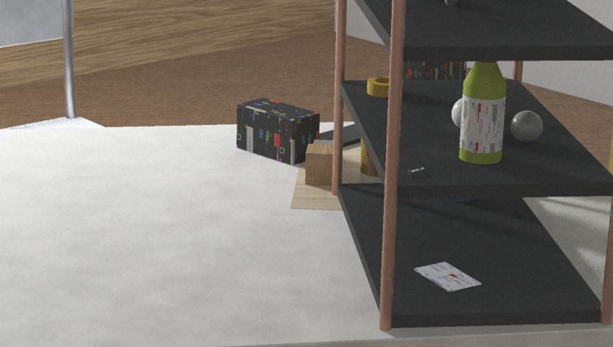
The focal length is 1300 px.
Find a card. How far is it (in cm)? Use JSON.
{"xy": [447, 276], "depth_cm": 175.6}
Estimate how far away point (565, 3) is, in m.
1.790
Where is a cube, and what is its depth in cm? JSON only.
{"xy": [319, 164], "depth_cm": 214.6}
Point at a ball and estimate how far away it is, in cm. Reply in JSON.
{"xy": [526, 126], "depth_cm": 173.6}
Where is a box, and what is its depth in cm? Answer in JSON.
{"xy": [276, 129], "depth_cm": 225.8}
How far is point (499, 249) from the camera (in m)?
1.856
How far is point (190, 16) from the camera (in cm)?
612.0
